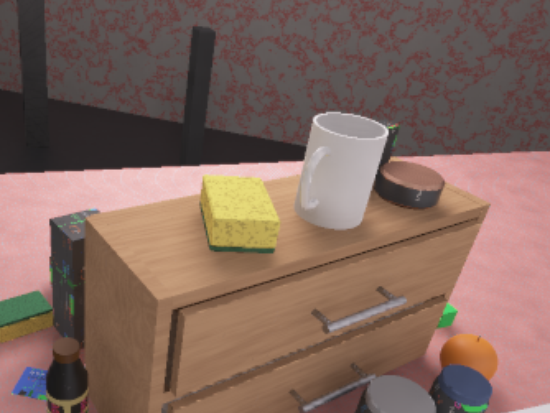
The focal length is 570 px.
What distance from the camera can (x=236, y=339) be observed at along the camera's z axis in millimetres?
596

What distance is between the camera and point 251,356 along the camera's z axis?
62.9 cm

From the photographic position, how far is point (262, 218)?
0.605 meters

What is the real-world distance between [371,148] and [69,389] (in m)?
0.433

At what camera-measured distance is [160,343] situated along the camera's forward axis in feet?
1.769

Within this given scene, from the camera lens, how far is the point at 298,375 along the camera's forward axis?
2.352 ft

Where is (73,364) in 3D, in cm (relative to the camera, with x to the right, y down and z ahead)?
(-22.7, 17.9, 60.3)

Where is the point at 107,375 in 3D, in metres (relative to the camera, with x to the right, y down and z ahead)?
(-0.203, 0.208, 0.657)

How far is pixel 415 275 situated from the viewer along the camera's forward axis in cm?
78.1

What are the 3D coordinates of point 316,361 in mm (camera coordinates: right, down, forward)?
(53, 199, 727)

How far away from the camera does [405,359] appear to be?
35.33 inches

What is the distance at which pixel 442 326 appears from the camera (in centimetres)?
104.0

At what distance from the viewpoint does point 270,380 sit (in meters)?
0.680
